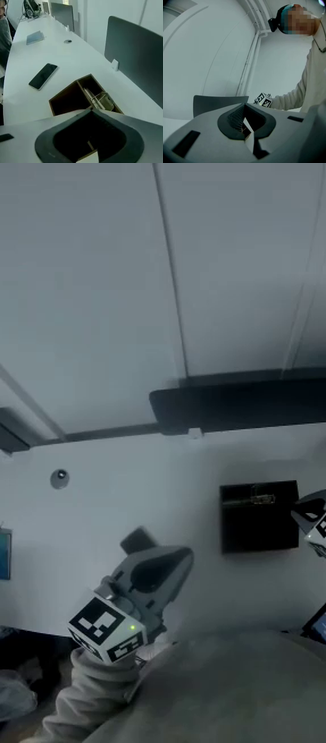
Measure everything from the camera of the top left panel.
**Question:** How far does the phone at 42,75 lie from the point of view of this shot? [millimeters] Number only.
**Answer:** 444

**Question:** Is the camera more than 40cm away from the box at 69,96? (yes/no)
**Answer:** no

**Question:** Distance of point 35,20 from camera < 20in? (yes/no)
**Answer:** no

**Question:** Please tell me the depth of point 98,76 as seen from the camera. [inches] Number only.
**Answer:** 17.1

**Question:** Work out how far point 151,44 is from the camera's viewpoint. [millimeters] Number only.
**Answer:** 223

